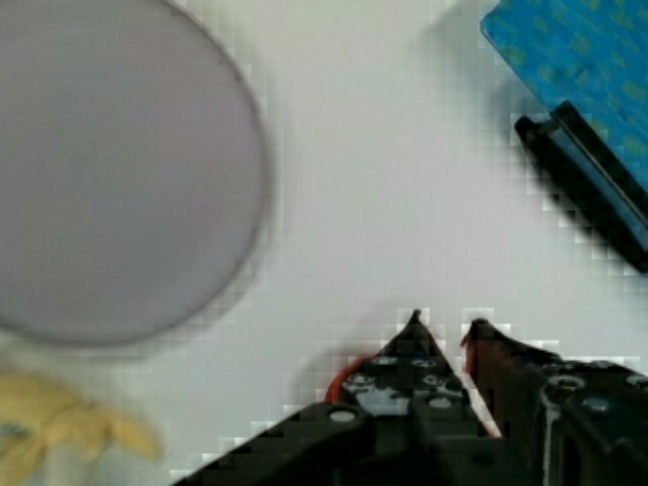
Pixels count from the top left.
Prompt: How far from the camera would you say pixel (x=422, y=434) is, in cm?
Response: 9.4 cm or so.

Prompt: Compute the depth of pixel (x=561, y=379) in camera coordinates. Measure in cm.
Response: Somewhere near 12.9 cm.

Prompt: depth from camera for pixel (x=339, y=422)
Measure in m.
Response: Its depth is about 0.105 m.

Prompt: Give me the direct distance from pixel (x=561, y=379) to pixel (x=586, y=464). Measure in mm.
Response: Around 20 mm.

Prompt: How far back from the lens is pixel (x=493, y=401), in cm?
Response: I'd estimate 16.1 cm.

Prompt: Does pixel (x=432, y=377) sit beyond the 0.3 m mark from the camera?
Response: No.

